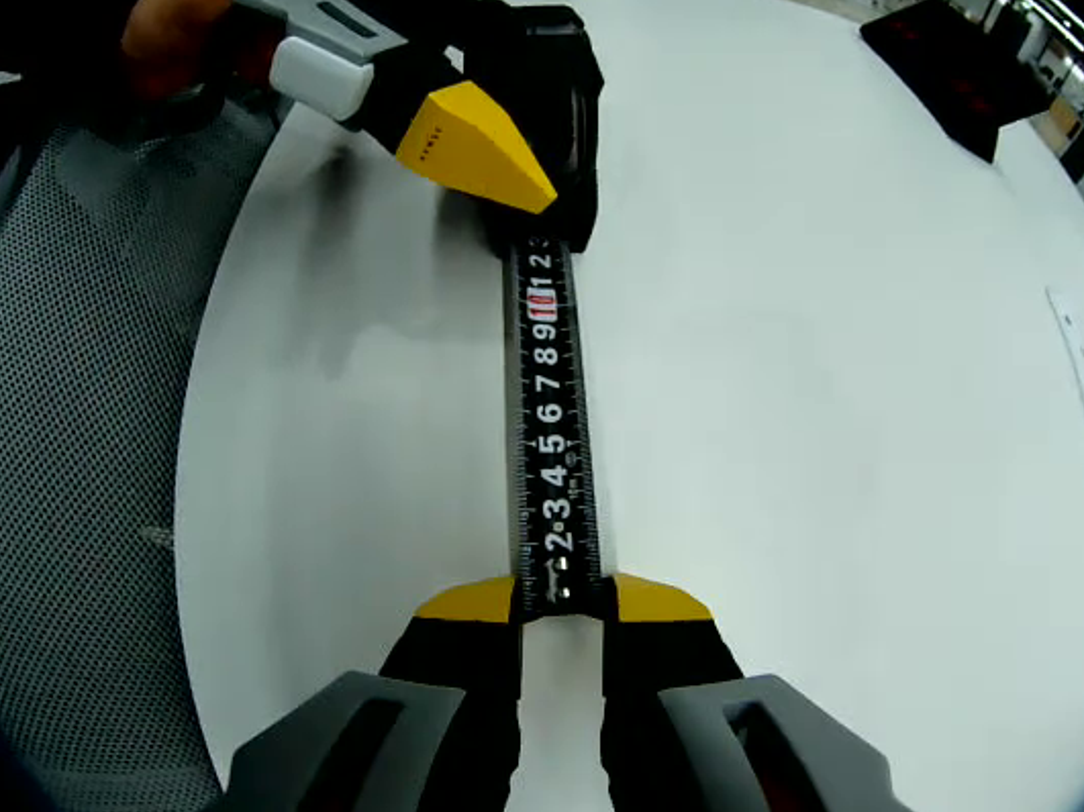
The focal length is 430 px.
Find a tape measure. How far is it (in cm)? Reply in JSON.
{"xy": [556, 541], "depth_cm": 11.0}
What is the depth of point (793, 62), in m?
0.242
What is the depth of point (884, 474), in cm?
13.5
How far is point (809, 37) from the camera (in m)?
0.268
